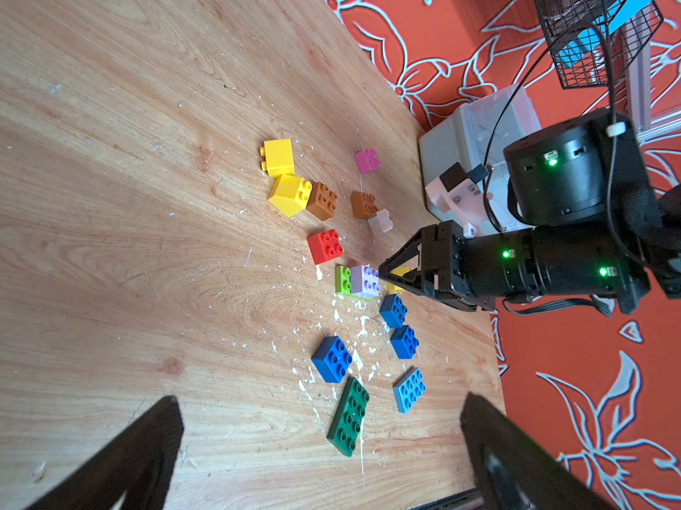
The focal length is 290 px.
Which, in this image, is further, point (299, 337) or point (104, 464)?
point (299, 337)

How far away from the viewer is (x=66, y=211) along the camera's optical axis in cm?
17.1

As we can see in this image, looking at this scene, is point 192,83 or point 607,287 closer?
point 607,287

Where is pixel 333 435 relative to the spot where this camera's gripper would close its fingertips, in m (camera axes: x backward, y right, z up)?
(-0.194, -0.001, -0.121)

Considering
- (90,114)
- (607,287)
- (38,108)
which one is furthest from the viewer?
(607,287)

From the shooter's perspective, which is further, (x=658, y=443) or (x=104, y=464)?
(x=658, y=443)

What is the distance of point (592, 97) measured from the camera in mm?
688

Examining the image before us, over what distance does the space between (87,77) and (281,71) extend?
0.230 meters

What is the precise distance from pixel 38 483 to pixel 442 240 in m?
0.345

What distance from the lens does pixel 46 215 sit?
16.3 cm

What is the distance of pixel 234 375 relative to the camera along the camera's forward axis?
233mm

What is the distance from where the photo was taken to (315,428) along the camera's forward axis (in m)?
0.284

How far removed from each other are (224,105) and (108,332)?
0.735 feet

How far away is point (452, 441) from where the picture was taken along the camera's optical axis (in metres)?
0.481

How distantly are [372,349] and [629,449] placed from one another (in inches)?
24.30

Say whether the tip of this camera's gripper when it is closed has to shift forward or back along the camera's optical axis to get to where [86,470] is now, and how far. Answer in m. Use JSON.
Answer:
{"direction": "back", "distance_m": 0.034}

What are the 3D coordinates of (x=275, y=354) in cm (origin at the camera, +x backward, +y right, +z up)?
(-26.7, -6.3, -8.8)

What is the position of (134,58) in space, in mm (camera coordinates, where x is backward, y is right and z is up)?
(-224, -175, 156)

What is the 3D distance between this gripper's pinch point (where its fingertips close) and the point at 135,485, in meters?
0.056

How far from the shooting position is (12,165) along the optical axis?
0.512 feet

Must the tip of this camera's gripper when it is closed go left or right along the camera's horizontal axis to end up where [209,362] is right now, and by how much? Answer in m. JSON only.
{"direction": "left", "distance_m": 0.097}

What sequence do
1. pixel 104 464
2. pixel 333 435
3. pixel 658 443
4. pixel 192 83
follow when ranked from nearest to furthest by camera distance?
pixel 104 464 < pixel 192 83 < pixel 333 435 < pixel 658 443

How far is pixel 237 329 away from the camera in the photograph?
244 millimetres

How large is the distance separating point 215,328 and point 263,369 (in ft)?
0.188

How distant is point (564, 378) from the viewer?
0.697 meters

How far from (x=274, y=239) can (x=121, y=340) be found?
0.155 m

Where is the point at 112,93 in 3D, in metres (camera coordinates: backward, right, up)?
(-0.206, -0.179, 0.118)
